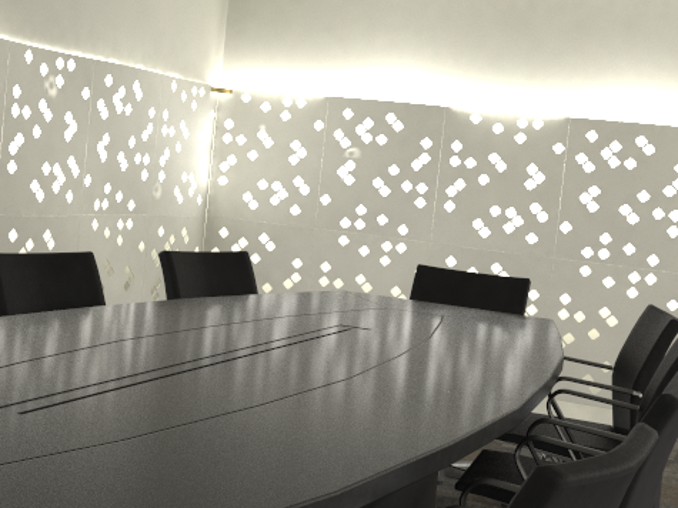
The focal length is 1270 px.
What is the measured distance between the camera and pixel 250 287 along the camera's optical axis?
425cm

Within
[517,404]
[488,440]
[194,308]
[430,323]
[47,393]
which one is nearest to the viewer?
[47,393]

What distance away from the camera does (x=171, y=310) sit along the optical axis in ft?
10.9

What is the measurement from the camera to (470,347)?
319 centimetres

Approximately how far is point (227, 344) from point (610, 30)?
142 inches

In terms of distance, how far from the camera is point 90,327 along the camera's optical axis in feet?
9.38

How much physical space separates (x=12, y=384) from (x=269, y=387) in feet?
1.54

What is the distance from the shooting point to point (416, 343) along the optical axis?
124 inches

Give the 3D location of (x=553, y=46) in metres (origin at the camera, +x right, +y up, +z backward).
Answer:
(1.01, 0.98, -5.95)

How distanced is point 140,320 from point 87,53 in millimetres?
2552

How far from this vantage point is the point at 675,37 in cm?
576

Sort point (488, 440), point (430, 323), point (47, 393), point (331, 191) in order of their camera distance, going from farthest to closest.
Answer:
point (331, 191)
point (430, 323)
point (488, 440)
point (47, 393)

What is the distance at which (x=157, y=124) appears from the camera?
5852 millimetres

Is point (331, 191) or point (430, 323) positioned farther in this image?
point (331, 191)

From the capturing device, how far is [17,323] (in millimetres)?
2812

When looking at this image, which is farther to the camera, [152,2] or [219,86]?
[219,86]

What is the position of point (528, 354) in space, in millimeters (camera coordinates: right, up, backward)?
(476, -252, -3165)

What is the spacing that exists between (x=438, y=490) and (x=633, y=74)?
243 centimetres

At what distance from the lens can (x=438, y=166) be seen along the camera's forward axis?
6.01m

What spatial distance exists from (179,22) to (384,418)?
4219 mm

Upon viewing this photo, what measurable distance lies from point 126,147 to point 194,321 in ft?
8.62

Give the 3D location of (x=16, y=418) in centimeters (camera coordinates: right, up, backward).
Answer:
(-48, -24, -188)

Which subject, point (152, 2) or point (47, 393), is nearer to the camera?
point (47, 393)
